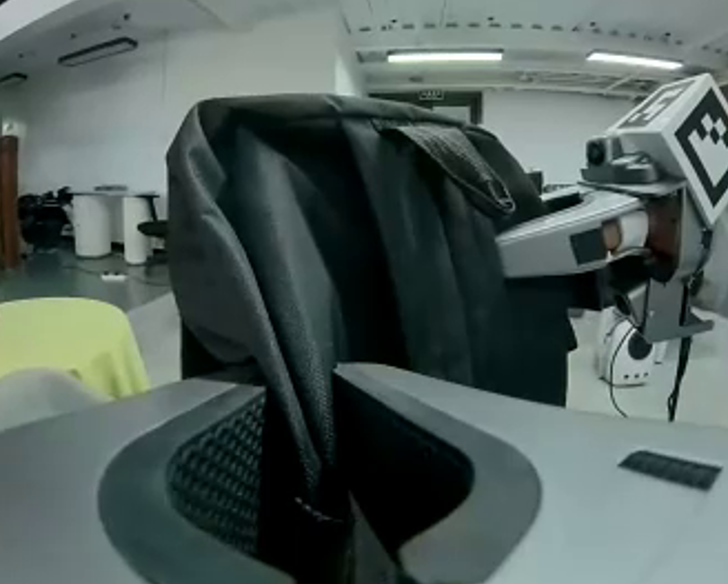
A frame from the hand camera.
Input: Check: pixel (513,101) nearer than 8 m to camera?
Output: Yes
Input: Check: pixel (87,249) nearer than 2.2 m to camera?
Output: No
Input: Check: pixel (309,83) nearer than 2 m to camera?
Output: No
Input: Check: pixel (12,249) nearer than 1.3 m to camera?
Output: No
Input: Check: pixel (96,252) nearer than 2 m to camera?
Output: No
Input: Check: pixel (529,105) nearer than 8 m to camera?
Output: Yes
